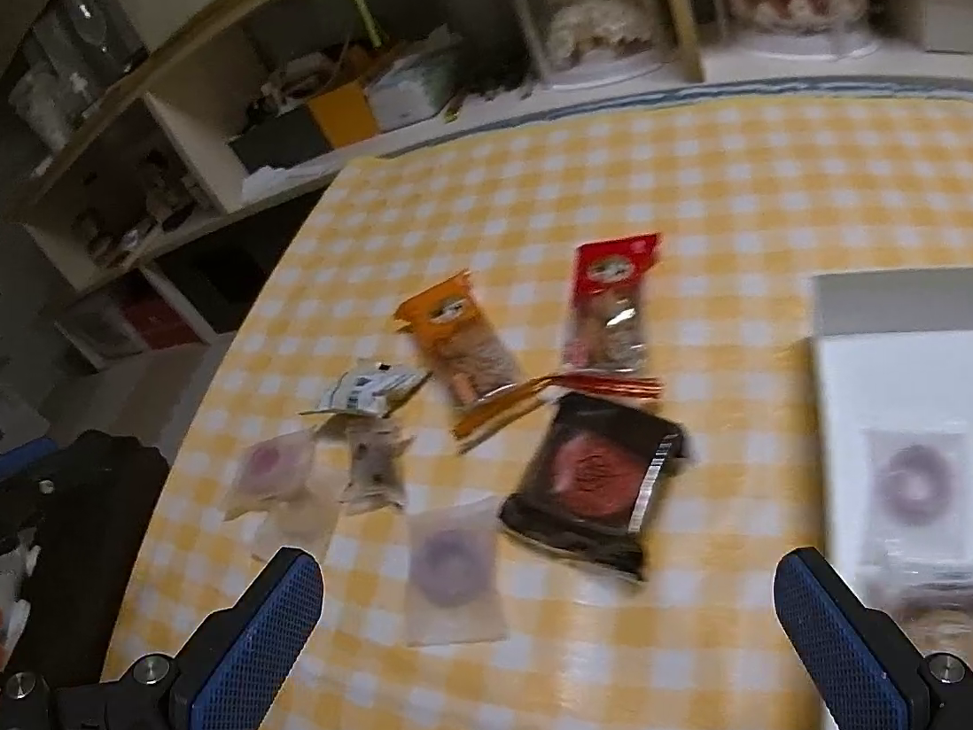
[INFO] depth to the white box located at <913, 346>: 10 inches.
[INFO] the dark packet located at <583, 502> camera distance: 10 inches.
